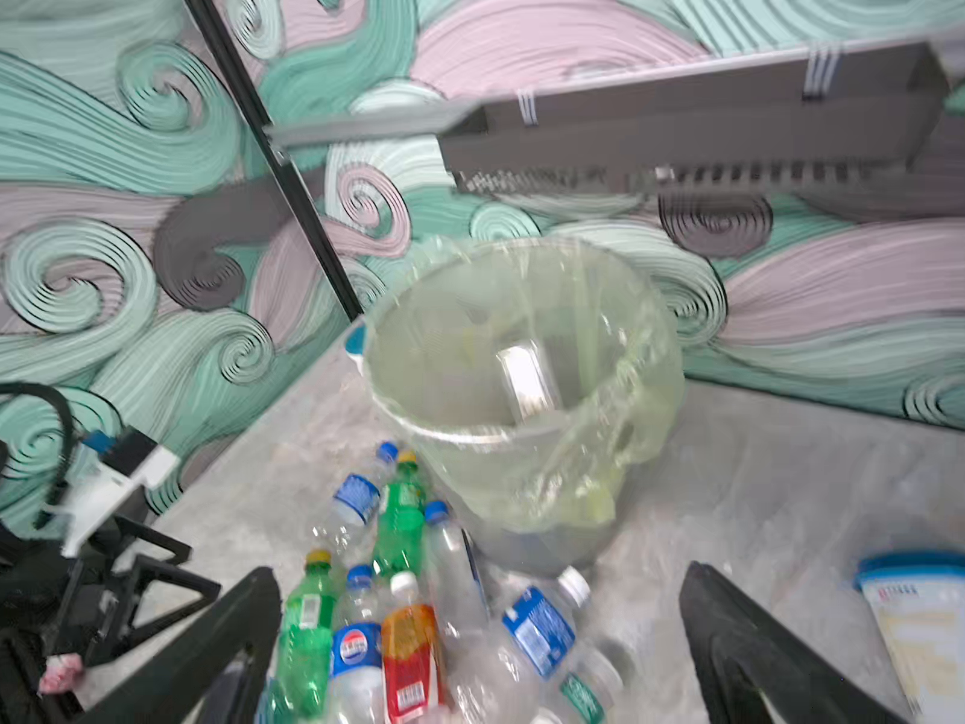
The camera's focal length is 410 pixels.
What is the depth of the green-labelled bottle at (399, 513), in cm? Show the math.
True span ≈ 5.5 cm
Edge pixels: (380, 512), (423, 516)
Span in pixels = √((423 - 380)² + (516 - 512)²) = 43 px
Distance from the camera = focal length · true span / span in pixels = 410 · 5.5 / 43 = 52.4 cm
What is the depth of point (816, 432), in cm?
51.8
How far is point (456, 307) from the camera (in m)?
0.477
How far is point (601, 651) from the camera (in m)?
0.415
